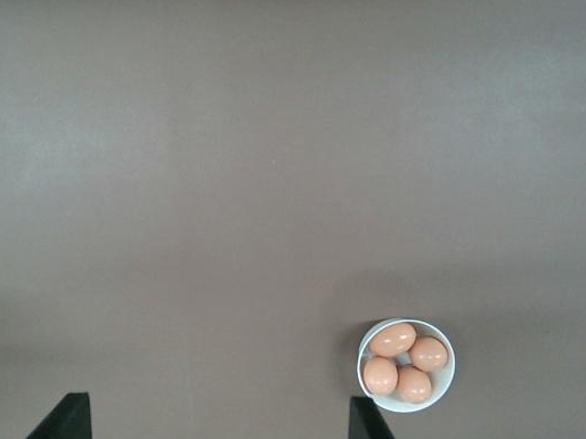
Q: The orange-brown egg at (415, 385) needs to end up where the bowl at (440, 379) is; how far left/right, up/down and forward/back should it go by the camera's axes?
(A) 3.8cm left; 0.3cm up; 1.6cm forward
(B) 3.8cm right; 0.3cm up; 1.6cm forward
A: (B)
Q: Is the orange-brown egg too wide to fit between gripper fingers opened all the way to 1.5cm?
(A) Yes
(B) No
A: (A)
